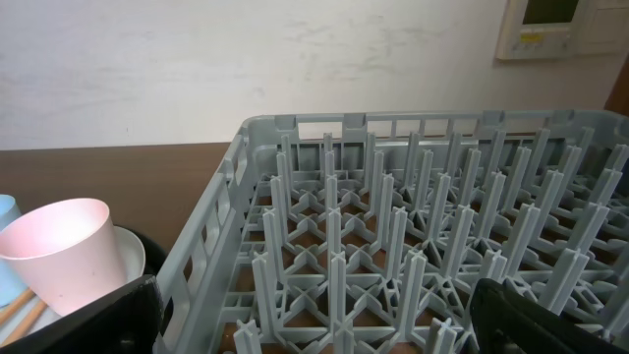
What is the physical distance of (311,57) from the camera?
55.6 cm

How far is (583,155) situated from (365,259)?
353mm

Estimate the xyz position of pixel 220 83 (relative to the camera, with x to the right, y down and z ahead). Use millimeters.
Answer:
(-164, -168, 575)

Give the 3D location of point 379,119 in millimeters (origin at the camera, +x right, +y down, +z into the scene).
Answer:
(94, -79, 441)

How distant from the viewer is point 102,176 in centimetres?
52.3

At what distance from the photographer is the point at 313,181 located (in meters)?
0.448

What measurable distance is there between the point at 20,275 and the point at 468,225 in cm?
35.2

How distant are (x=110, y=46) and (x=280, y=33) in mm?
291

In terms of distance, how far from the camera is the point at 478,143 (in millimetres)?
448

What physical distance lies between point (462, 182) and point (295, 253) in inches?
8.22

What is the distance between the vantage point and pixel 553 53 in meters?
0.558

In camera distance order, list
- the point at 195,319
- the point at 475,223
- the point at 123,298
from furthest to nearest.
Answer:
the point at 475,223, the point at 195,319, the point at 123,298

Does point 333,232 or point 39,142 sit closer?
point 333,232

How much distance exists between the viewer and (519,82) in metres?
0.587

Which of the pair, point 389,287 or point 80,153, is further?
point 80,153

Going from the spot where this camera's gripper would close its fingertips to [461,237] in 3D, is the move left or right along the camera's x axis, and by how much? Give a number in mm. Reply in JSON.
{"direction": "right", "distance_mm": 128}

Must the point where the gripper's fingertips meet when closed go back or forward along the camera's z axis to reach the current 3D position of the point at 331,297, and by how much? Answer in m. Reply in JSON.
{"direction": "forward", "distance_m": 0.134}

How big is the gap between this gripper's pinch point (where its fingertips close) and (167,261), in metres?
0.144

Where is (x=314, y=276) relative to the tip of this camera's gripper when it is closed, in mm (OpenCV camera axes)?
(3, 58, 200)

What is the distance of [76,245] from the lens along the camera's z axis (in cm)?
23.8

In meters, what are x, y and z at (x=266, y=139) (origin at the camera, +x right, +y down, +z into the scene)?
(-0.063, -0.052, 0.447)

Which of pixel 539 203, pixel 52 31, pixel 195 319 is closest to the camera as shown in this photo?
pixel 195 319

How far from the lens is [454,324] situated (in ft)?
0.828

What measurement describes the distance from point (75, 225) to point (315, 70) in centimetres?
42.7

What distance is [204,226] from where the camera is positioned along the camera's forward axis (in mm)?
274

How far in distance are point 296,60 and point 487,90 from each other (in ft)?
1.187

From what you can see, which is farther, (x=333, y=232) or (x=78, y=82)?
(x=78, y=82)
